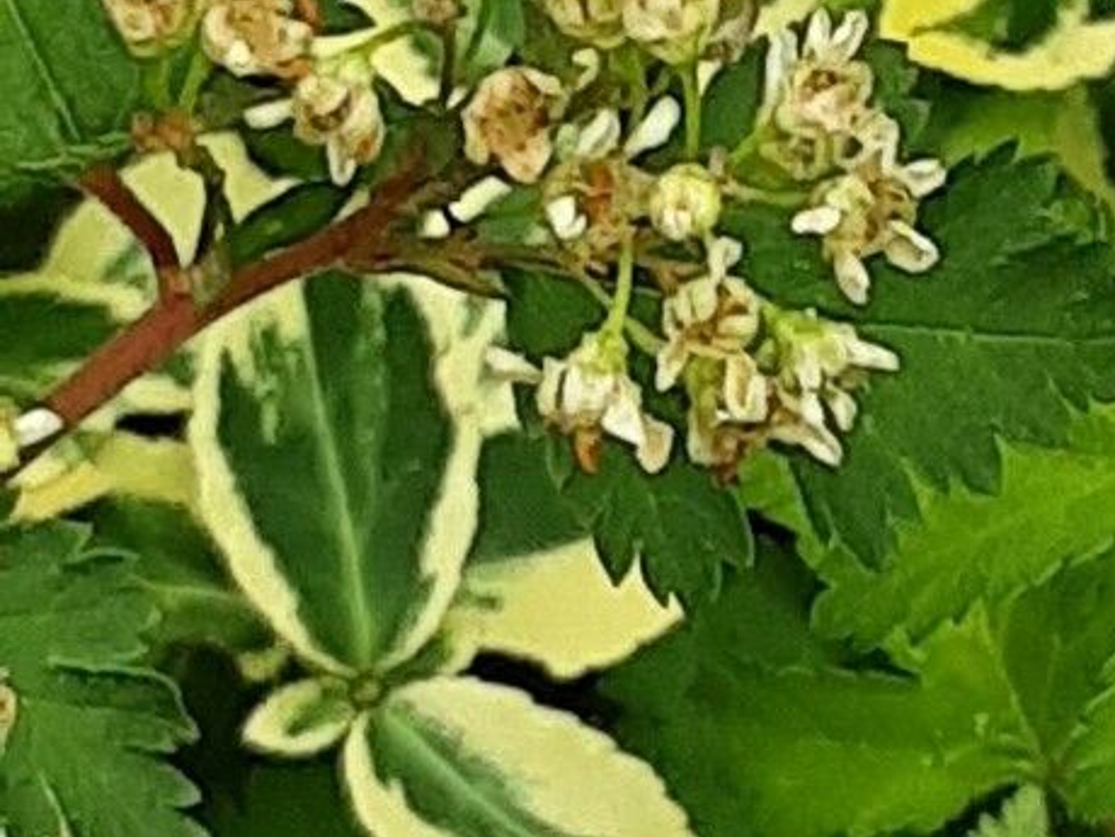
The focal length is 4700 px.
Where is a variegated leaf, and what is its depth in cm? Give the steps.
Position in the image: (345, 457)
Endpoints: (340, 670), (350, 277)
Apparent size = √((350 − 340)² + (670 − 277)²) = 393 px
Actual size ≈ 2.4 cm
Distance = focal length × actual size ÷ apparent size = 4700 × 2.4 ÷ 393 = 28.7 cm
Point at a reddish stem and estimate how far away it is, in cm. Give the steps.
Position in the image: (236, 294)
Endpoints: (27, 450), (410, 192)
Apparent size = √((410 − 27)² + (450 − 192)²) = 462 px
Actual size ≈ 2.3 cm
Distance = focal length × actual size ÷ apparent size = 4700 × 2.3 ÷ 462 = 23.4 cm
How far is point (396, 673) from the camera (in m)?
0.283
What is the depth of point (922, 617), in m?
0.271
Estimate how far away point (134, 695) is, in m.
0.237
